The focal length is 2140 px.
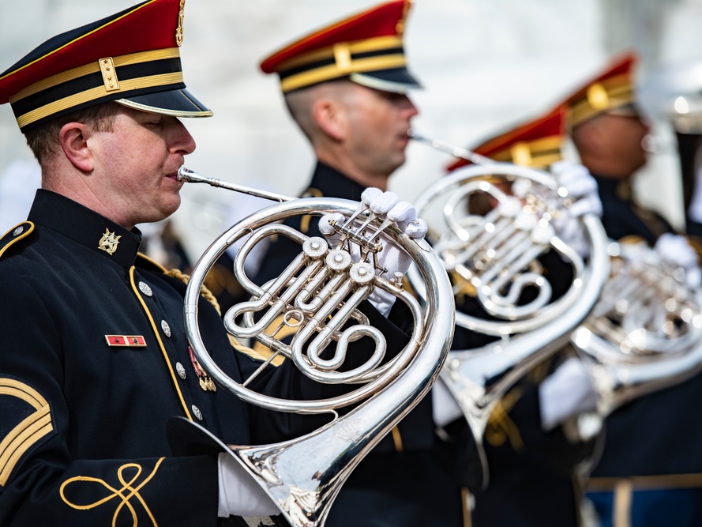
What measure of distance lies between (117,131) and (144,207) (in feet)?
0.57

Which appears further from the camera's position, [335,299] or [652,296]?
[652,296]

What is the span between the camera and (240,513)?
12.8ft

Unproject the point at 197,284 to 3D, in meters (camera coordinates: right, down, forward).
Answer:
(-0.31, 0.04, 4.26)

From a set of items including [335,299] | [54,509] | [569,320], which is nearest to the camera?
[54,509]

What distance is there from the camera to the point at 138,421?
162 inches

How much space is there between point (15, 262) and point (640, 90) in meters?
7.32

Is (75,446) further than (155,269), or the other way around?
(155,269)

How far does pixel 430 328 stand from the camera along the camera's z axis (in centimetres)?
420

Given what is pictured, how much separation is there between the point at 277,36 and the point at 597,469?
4.33 m

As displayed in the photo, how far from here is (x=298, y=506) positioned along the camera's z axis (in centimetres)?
382

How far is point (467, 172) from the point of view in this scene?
7.39 meters

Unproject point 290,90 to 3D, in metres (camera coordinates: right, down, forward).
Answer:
(-0.21, -0.61, 7.59)

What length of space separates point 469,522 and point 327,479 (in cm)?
297

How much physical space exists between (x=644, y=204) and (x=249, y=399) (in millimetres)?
8716

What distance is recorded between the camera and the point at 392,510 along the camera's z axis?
6293 millimetres

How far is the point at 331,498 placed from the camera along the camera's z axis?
3923mm

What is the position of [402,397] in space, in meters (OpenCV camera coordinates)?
(0.10, 0.25, 3.99)

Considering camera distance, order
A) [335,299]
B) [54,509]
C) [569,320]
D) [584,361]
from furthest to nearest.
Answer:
[584,361], [569,320], [335,299], [54,509]

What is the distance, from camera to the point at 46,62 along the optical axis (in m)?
4.28

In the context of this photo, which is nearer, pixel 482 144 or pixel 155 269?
pixel 155 269

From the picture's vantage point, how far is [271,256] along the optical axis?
6418mm

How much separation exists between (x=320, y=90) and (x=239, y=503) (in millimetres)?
3648
